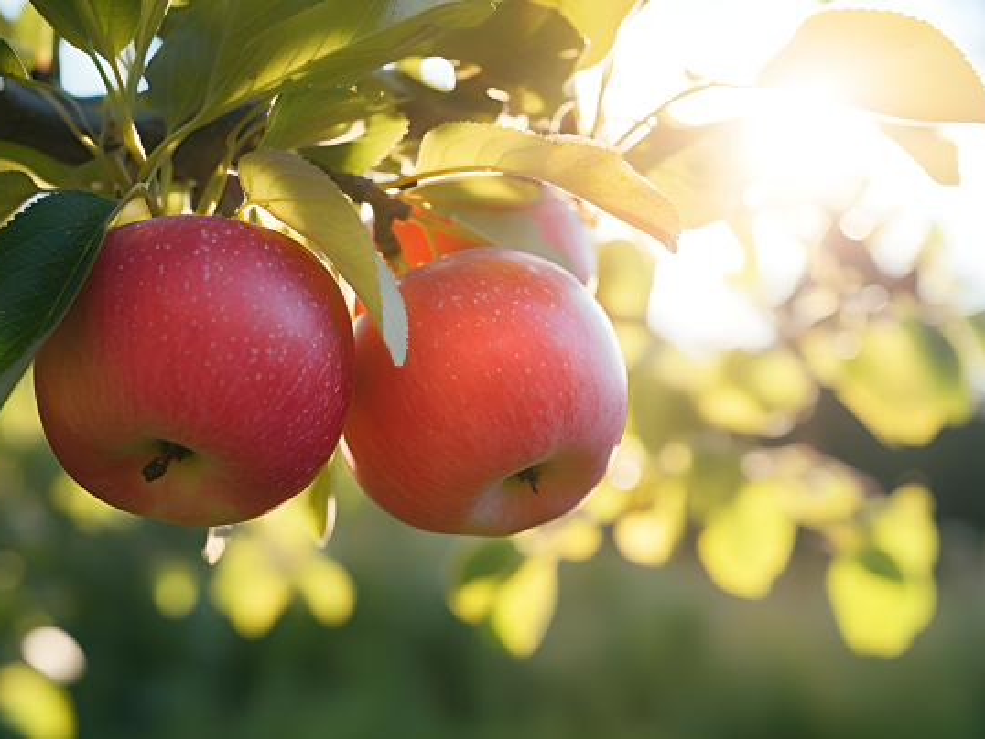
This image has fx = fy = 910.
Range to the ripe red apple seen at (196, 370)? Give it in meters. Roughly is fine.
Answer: 0.22 m.
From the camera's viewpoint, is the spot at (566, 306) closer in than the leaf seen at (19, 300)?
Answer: No.
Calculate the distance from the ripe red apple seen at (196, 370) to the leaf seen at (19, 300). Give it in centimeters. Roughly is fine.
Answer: 4 cm.
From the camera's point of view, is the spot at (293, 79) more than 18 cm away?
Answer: Yes.
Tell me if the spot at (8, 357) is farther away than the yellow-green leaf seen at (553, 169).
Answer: No.
